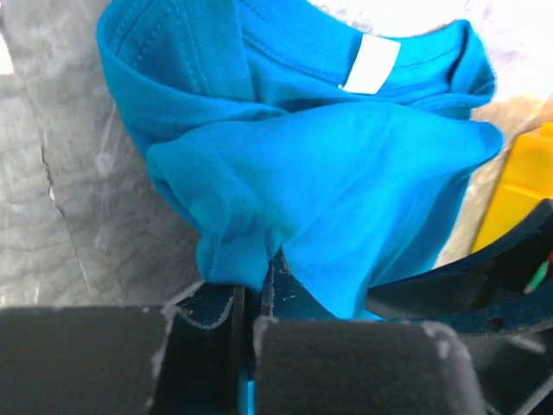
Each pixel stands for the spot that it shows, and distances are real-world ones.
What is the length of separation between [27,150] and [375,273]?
0.19 metres

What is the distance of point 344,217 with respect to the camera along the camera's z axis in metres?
0.17

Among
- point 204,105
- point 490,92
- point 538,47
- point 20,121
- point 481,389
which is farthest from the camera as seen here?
point 538,47

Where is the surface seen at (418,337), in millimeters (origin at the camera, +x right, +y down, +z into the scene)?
(14, 12, 32)

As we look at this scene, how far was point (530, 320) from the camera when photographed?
0.13 metres

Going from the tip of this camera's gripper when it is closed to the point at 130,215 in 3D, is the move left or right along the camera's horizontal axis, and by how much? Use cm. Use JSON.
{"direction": "left", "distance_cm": 4.3}

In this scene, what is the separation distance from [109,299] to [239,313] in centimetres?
7.0

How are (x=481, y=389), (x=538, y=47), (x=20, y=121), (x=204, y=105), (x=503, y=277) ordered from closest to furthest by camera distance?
(x=20, y=121)
(x=204, y=105)
(x=481, y=389)
(x=503, y=277)
(x=538, y=47)

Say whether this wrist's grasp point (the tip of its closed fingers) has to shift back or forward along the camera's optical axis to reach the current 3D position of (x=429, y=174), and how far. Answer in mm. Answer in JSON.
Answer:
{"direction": "forward", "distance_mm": 49}

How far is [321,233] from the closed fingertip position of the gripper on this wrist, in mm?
36

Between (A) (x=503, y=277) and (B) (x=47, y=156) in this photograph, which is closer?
(B) (x=47, y=156)

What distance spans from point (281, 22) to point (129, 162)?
0.07 metres

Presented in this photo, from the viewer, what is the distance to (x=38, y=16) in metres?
0.08

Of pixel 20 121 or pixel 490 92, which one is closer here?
pixel 20 121

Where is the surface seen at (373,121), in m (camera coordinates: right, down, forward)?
(0.046, -0.041, 0.158)

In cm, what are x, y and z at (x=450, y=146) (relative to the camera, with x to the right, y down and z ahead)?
(10.0, -3.6, 19.2)

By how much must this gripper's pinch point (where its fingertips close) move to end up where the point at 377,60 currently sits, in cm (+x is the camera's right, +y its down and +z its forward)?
(5.3, -8.6, 0.5)

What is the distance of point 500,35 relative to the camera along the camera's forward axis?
22.8 centimetres

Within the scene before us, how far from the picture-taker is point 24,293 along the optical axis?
4.00 inches

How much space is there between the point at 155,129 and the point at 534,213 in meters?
0.19

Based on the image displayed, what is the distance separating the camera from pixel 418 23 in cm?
16.7

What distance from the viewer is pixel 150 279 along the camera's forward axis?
12.9cm

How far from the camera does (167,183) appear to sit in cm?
11.2

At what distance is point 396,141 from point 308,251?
7.1 cm

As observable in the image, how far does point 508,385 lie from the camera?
0.15 m

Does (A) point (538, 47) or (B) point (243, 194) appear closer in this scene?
(B) point (243, 194)
